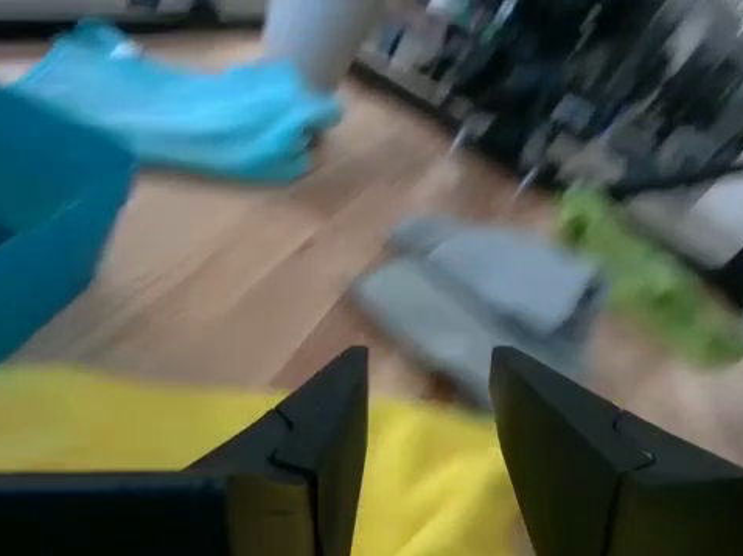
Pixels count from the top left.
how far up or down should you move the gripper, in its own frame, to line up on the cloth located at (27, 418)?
0.047 meters down
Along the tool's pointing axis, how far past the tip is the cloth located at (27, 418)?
0.048 meters
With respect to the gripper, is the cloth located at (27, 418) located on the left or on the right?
Left
